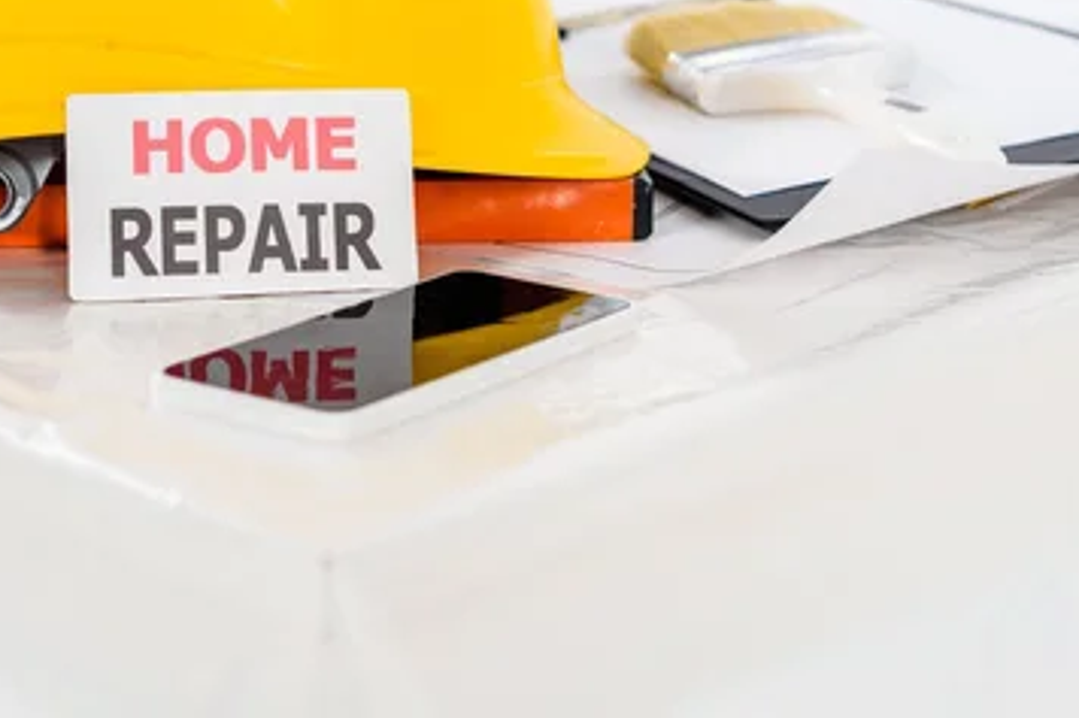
How far away does the white card sit from the point where this was shot? Report lengths in centimetres. No need to be exact. Spell it out.
Ninety-seven centimetres.
Give the range difference of the white paper seen at 947,77 relative to the smartphone seen at 395,346. Report lengths in centimetres. No need to be exact. Spell it out.
Twenty-six centimetres.
Say the depth of the surface at 641,458. Report lengths in centimetres. No need to be exact. Spell it out.
Eighty-three centimetres.
Camera distance of the surface at 825,56? Report lengths in centimetres. No need to be exact. Spell it out.
One hundred eleven centimetres.
Guess how far the brush metal ferrule is from the lens. Report lengths in centimetres. No need to be exact. Spell it out.
One hundred twelve centimetres.
What depth would a depth sensor at the camera report for the surface at 574,231? Report lengths in centimetres. No need to be exact. Spell it out.
One hundred two centimetres.
